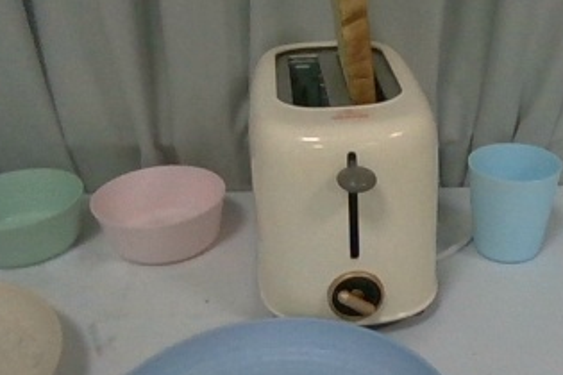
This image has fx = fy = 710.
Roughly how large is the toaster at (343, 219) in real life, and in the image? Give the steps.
True span ≈ 19.1 cm
Endpoints: (343, 72), (343, 318)
Span in the image = 318 − 72 = 246 px
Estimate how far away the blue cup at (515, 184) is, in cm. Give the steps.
True span ≈ 10.3 cm
Endpoints: (515, 143), (515, 261)
Span in the image = 261 − 143 = 118 px
Depth = focal length × true span / span in the image = 710 × 10.3 / 118 = 62.0 cm
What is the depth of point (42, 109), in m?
0.670
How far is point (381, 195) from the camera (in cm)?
46.8
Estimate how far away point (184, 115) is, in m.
0.665
